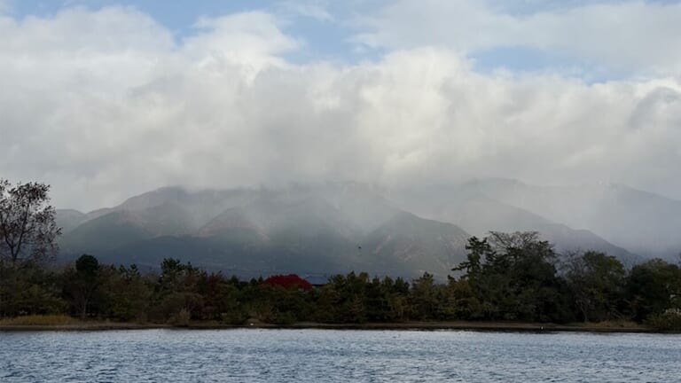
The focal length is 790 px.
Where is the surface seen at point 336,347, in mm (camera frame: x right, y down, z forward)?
(-368, 14352, 72875)

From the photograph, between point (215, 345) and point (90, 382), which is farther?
point (215, 345)

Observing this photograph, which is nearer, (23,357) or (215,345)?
(23,357)

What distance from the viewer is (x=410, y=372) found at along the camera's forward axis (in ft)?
170

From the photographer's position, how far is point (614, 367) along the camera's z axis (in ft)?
193

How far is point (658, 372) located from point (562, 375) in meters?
8.41

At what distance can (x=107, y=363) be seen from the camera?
53.1 meters

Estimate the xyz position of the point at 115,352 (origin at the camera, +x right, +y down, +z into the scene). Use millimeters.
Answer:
(-17708, 12678, 62250)

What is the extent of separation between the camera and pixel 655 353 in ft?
241

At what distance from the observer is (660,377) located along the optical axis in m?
52.9

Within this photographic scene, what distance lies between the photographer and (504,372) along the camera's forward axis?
53438mm

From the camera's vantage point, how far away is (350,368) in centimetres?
5394

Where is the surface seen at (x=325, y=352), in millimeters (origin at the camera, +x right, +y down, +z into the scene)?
(-1235, 13582, 66688)

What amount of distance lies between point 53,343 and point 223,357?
1950cm

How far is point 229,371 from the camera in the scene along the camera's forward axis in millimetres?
50531

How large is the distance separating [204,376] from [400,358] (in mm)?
19233

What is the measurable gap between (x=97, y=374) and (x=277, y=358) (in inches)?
661

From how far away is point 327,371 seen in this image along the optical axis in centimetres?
5162

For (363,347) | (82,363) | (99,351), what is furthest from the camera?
(363,347)

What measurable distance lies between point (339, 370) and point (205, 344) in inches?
993

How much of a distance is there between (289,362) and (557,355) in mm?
24882

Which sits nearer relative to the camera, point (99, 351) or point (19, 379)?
point (19, 379)

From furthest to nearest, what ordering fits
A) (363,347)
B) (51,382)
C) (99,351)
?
(363,347), (99,351), (51,382)
